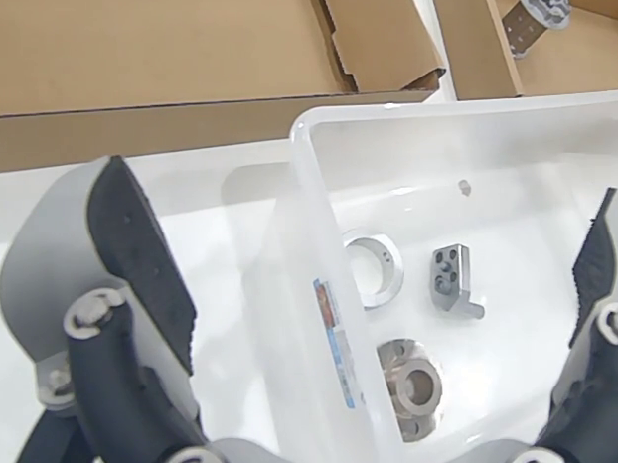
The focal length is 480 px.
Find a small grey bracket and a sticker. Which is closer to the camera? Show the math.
Small grey bracket: pixel (451, 261), depth ~ 31.5 cm
Sticker: pixel (345, 364), depth ~ 19.8 cm
Compare the depths: 19.8 < 31.5
Closer to the camera: sticker
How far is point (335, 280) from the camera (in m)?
0.201
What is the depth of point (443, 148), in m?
0.313
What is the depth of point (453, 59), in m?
0.409
